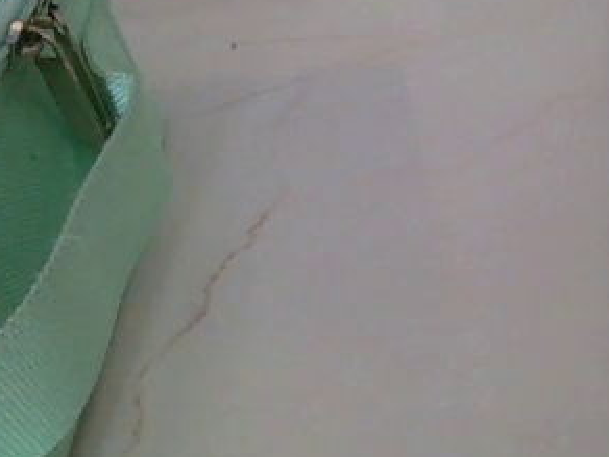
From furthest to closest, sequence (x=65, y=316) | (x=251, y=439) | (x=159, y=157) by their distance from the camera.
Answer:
1. (x=159, y=157)
2. (x=251, y=439)
3. (x=65, y=316)

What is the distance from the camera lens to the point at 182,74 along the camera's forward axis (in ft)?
1.058

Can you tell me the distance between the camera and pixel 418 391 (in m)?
0.195

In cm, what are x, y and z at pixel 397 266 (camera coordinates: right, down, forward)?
(2.6, 1.0, 22.5)

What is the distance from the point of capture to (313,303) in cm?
22.2

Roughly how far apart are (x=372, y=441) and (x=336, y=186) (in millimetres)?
90

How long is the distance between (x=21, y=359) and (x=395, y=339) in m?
0.089

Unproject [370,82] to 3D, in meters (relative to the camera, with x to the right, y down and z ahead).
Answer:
(0.023, -0.052, 0.289)

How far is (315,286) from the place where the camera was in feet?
0.743

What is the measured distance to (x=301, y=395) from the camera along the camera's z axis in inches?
7.97

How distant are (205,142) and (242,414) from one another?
115 millimetres

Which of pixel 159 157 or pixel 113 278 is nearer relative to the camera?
pixel 113 278

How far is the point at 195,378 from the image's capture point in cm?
21.4

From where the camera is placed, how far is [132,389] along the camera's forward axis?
0.709 feet

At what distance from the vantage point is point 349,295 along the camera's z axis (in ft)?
0.727

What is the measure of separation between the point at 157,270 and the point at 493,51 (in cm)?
13.8

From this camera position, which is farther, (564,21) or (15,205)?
(564,21)

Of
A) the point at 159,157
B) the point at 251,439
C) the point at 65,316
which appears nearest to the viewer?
the point at 65,316

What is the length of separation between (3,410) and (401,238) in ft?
0.378

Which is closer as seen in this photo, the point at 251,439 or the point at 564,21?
the point at 251,439

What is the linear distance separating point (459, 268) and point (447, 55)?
101mm

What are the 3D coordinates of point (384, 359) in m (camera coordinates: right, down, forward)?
(0.020, 0.033, 0.204)

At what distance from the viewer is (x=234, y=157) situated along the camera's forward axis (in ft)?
0.907
